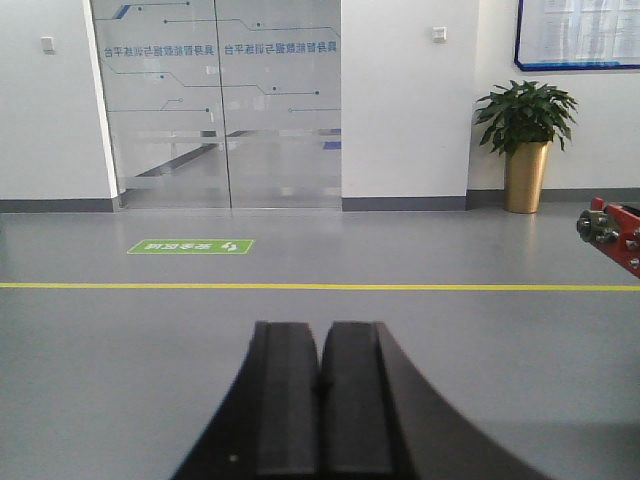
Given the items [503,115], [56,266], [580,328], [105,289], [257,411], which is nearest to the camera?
[257,411]

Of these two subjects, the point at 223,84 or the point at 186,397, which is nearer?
the point at 186,397

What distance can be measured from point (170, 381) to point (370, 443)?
69.34 inches

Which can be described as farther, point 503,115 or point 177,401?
point 503,115

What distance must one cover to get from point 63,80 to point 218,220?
1560 millimetres

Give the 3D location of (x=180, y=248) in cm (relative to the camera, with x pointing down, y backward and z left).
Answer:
(15.2, -301.3, 86.4)

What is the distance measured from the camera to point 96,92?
3.658 meters

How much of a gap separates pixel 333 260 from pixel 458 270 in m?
0.681

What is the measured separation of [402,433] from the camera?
85 millimetres

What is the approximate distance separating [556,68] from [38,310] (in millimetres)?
3670

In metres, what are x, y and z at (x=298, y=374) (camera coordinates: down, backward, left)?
(0.032, -0.104, 0.005)

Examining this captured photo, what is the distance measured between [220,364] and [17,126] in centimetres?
305.6

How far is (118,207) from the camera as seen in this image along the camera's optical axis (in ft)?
12.889

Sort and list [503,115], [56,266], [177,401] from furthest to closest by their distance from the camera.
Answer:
[503,115] > [56,266] > [177,401]

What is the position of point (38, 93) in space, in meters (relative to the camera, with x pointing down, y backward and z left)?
(-0.979, -3.684, 2.118)

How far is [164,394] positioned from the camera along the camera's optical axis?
1626 millimetres

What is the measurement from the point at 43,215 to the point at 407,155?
2.867m

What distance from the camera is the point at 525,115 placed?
10.917 ft

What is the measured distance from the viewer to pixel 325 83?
3.571 m

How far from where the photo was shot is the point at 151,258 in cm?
287.2

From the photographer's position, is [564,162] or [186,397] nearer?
[186,397]

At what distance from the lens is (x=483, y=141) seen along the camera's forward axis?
3603 mm

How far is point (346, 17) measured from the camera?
134.75 inches
